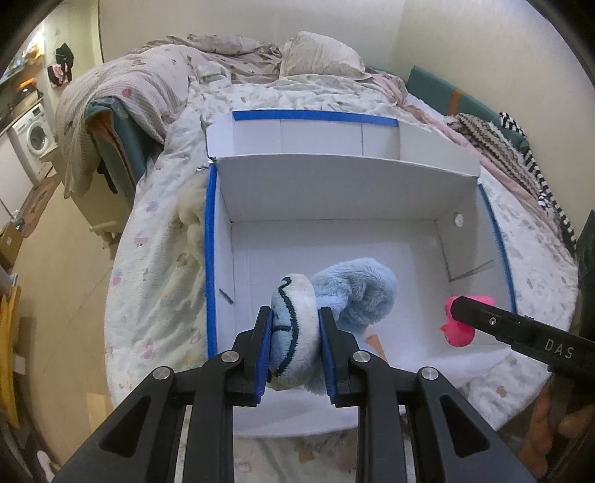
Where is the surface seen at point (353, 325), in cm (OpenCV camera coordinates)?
(3.8, 4.7, 14.0)

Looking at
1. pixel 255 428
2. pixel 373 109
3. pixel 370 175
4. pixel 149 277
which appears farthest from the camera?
pixel 373 109

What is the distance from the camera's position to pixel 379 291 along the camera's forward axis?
130 millimetres

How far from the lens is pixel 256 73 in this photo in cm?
90.8

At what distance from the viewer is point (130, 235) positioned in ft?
0.975

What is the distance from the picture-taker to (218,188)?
0.200m

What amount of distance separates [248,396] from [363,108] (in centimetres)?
91.1

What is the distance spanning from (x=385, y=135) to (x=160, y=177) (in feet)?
1.514

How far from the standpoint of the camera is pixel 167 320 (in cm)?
25.3

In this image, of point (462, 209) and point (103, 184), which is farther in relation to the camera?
point (103, 184)

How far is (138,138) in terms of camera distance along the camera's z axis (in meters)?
0.368

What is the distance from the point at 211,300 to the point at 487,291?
0.330 m

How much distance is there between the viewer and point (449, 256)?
308 mm

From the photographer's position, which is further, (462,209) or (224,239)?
(462,209)

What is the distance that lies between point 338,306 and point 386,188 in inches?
7.41

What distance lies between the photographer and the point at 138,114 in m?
0.319

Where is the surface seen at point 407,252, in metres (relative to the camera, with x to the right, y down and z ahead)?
(0.168, 0.000, 0.313)

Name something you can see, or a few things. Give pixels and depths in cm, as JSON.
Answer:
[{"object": "blue plush", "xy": [350, 286], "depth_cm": 13.1}, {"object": "small orange scrap", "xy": [375, 341], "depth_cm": 25.6}, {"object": "pale tuft", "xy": [190, 219], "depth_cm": 27.8}, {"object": "patterned bedspread", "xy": [156, 260], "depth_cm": 28.6}]
